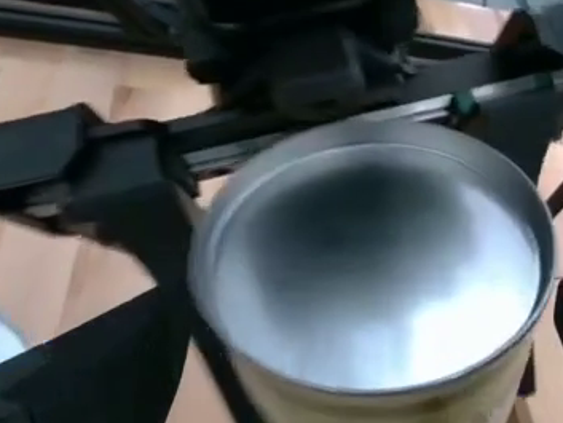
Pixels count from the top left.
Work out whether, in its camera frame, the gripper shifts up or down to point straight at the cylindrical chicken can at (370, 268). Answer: up
